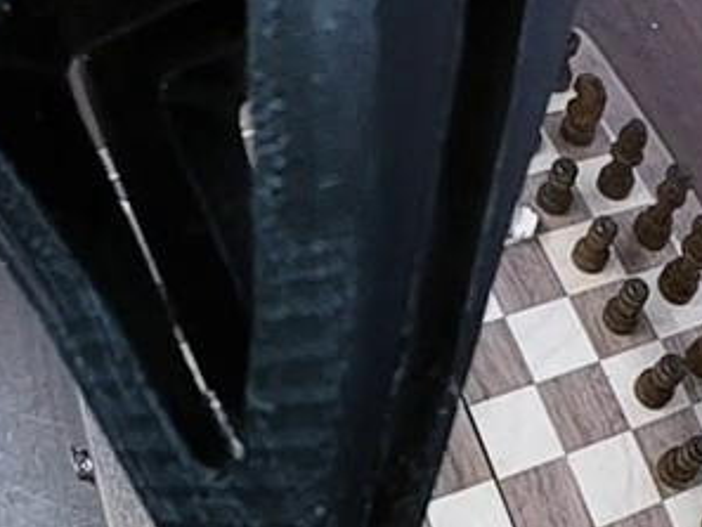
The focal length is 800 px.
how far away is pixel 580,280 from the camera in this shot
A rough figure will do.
The depth is 33 centimetres.
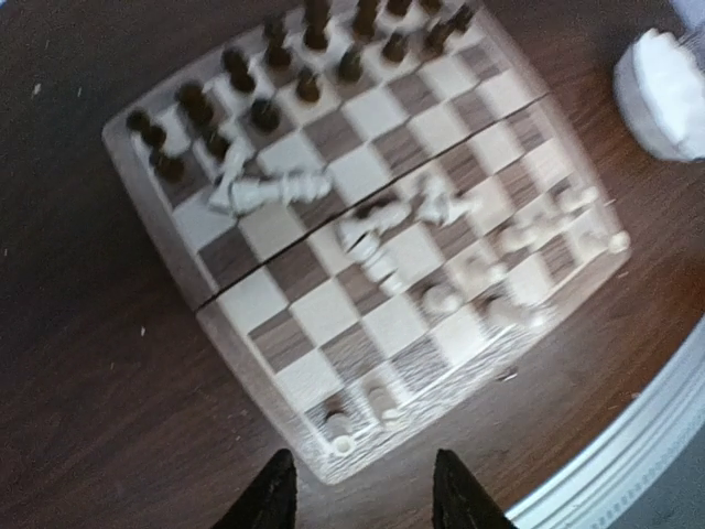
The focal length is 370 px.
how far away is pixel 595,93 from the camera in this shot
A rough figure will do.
The depth is 27 centimetres.
